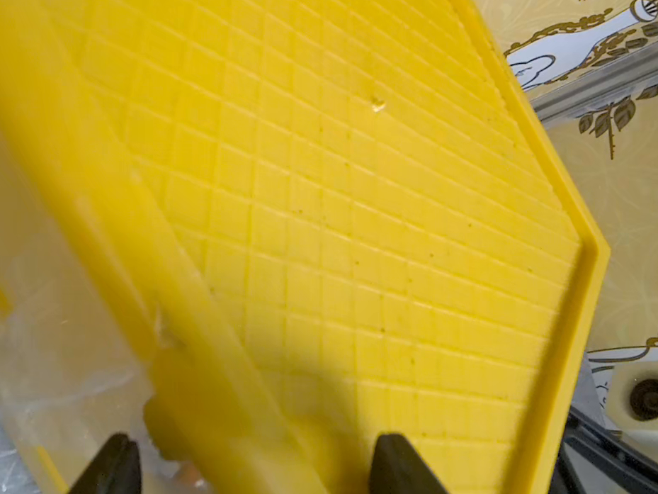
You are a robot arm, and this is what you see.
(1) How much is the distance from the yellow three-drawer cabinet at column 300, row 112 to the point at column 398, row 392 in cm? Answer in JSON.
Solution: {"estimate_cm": 6.7}
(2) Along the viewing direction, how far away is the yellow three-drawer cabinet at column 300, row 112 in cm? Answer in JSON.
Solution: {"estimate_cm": 11.8}
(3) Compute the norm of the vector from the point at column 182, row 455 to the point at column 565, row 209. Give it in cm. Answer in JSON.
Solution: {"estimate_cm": 18.1}
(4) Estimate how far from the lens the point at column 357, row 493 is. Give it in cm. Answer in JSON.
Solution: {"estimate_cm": 10.1}
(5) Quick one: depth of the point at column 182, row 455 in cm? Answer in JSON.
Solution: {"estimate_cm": 7.5}
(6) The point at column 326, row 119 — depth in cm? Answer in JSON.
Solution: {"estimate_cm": 12.5}
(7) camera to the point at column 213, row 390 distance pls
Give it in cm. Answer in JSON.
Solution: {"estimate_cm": 7.2}
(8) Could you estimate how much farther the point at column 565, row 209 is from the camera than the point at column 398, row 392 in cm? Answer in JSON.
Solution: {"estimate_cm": 8.8}
